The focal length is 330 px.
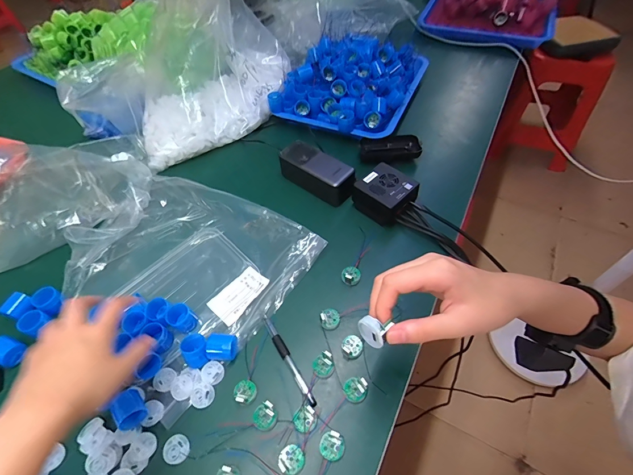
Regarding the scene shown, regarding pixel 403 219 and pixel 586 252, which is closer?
pixel 403 219

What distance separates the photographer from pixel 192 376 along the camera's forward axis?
0.388 m

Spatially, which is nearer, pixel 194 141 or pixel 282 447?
pixel 282 447

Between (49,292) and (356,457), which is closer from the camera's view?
(356,457)

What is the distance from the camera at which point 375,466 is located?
0.343 metres

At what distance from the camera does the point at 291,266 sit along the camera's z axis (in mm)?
469

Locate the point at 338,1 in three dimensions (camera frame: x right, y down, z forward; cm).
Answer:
(5.0, -52.6, 73.9)

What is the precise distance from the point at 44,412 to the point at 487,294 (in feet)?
1.079

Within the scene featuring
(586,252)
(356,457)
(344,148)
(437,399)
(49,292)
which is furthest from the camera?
(586,252)

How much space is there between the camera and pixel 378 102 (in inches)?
24.55

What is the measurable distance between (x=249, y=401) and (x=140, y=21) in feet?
2.677

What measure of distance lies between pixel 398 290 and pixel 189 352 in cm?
26.3

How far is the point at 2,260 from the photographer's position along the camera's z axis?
499 millimetres

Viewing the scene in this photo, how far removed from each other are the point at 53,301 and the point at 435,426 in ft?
3.441

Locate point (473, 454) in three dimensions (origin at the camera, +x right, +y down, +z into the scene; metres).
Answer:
(0.466, 0.644, 0.985)

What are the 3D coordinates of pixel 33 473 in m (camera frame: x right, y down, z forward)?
(-0.172, 0.144, 0.202)

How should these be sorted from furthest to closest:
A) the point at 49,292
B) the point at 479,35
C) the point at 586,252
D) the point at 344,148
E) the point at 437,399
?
the point at 586,252 > the point at 437,399 > the point at 479,35 > the point at 344,148 > the point at 49,292

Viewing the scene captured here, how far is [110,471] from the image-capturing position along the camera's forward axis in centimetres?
34.2

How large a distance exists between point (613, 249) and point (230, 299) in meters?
1.746

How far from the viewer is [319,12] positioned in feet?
2.404

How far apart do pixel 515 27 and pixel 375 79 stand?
472mm

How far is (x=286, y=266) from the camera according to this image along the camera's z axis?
1.548 ft

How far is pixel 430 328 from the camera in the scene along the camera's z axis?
0.840 feet
